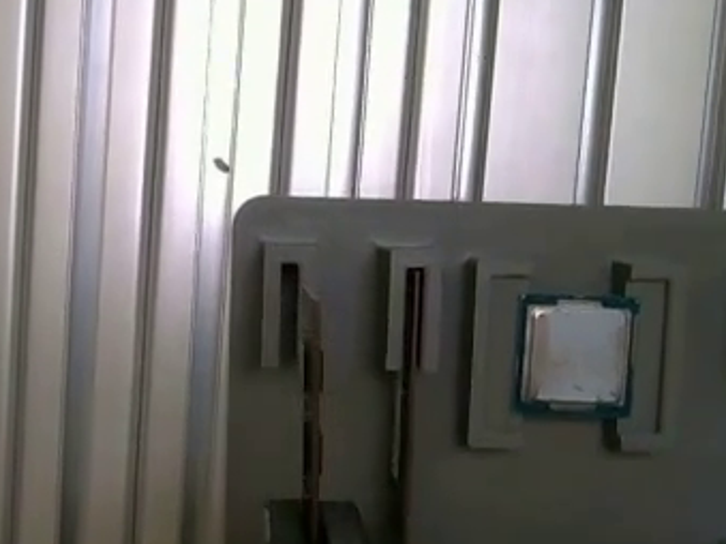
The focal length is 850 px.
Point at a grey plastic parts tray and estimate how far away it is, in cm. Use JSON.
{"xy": [611, 510], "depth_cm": 26.9}
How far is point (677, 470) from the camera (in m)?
0.268
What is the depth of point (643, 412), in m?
0.258
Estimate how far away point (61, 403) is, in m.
0.272
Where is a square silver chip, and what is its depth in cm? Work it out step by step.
Pixel: (577, 339)
Edges: (573, 411), (579, 298)
Apparent size = √((579 - 573)² + (411 - 298)²) = 113 px
True size ≈ 3.4 cm
Distance from the camera = focal length × true size / apparent size = 850 × 3.4 / 113 = 25.6 cm
